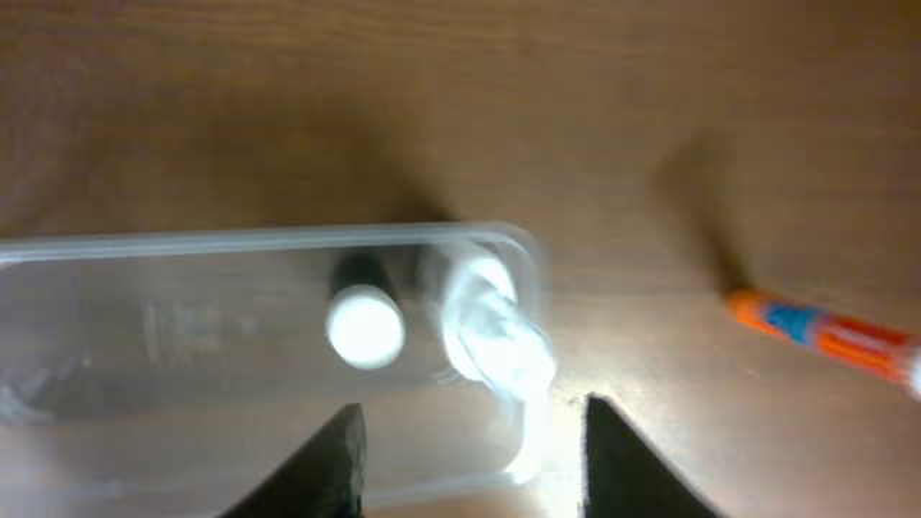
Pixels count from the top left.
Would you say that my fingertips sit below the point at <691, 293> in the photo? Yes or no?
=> Yes.
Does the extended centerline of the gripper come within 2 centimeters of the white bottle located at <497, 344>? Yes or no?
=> No.
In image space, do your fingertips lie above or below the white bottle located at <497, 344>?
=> Below.
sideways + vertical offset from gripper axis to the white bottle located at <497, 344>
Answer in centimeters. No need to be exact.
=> 2 centimeters right and 4 centimeters down.
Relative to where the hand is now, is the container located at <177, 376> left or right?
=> Left.
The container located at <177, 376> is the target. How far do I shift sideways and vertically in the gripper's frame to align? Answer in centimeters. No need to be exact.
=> 18 centimeters left and 12 centimeters down.
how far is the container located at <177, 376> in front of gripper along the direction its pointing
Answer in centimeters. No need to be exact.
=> 16 centimeters.
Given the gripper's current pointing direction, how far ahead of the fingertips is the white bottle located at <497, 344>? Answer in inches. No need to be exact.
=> 3 inches.
